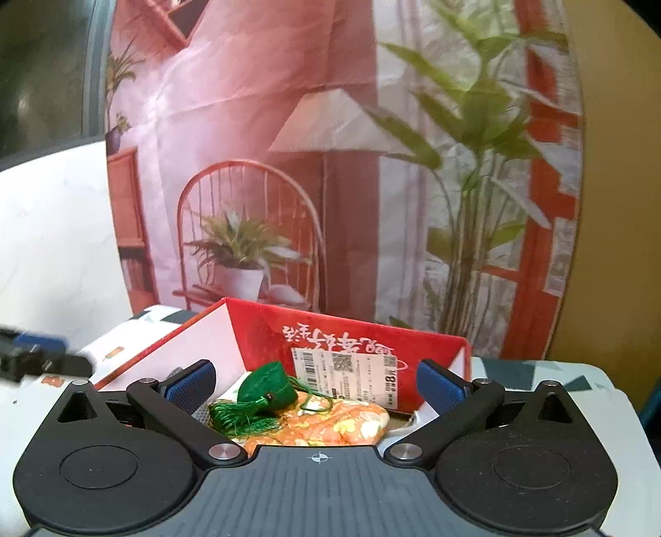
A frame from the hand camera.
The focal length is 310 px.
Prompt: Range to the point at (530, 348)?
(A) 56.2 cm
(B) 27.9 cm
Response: (A)

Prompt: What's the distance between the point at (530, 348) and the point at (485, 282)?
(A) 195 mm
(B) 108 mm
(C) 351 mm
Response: (A)

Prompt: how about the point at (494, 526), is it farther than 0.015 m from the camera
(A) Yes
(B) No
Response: (A)

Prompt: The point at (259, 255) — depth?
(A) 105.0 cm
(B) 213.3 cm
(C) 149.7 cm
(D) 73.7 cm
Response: (D)

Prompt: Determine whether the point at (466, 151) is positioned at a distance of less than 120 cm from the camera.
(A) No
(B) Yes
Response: (B)

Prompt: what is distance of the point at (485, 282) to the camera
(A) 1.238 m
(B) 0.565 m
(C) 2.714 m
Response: (B)

